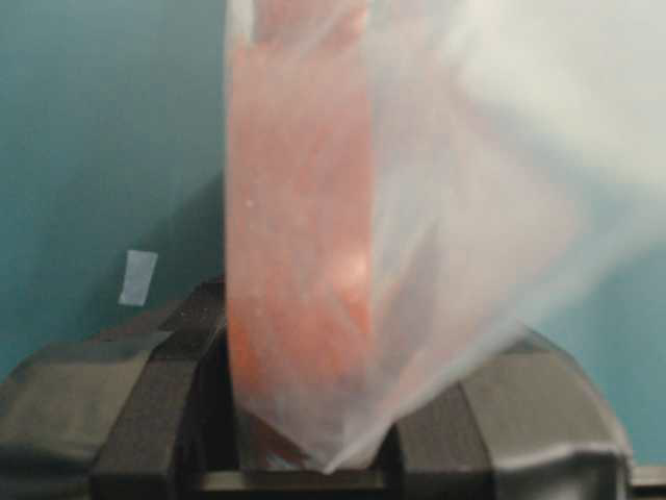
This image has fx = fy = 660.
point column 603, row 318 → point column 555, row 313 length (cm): 2.1
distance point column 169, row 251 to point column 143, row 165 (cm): 3.3
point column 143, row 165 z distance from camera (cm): 21.7
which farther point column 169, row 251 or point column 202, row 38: point column 202, row 38
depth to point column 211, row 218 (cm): 21.2
